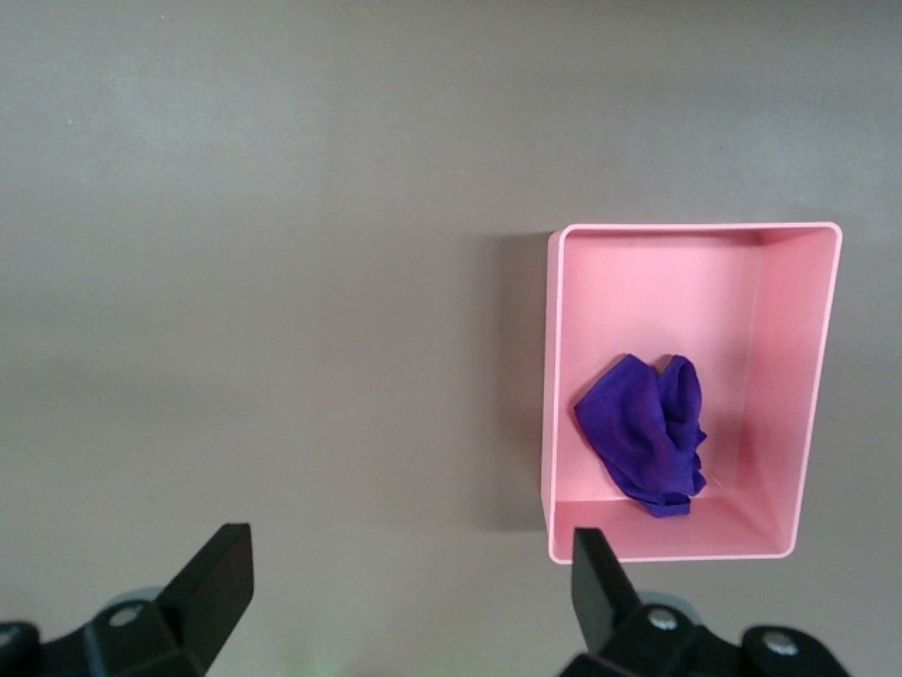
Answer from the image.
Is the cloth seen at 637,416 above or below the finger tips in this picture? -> above
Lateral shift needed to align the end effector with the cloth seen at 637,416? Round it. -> right by 20 centimetres
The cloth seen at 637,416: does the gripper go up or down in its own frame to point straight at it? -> down
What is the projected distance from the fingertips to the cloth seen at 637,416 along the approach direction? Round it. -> 38 centimetres
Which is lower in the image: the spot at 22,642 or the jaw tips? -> the spot at 22,642
